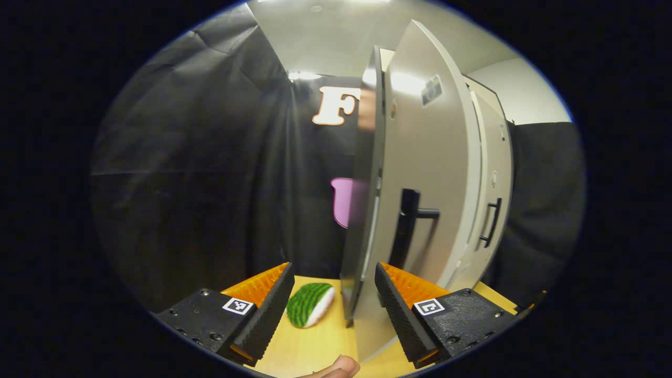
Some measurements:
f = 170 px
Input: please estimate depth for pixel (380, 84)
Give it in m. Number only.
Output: 0.313
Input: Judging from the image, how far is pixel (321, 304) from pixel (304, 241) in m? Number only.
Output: 0.503
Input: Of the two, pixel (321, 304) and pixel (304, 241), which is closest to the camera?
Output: pixel (321, 304)
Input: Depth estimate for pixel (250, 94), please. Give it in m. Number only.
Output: 0.451
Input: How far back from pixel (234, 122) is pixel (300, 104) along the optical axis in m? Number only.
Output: 0.461
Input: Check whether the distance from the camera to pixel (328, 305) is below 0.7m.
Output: yes
